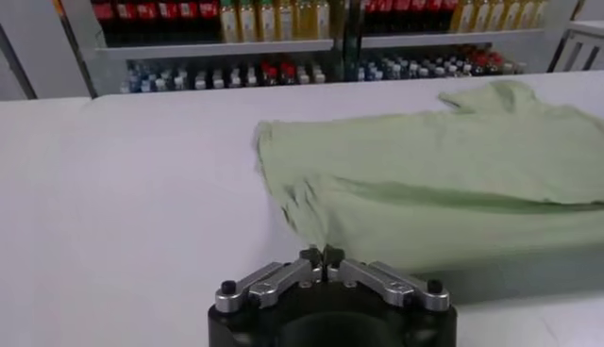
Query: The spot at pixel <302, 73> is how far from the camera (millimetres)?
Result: 1375 mm
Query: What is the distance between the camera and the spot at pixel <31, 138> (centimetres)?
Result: 45.2 cm
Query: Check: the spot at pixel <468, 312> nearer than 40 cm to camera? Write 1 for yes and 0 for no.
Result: 1
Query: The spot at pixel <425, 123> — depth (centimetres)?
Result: 47.9 cm
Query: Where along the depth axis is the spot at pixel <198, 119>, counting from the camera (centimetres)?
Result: 50.5 cm
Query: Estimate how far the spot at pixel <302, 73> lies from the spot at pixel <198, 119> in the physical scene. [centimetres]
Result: 96.1 cm
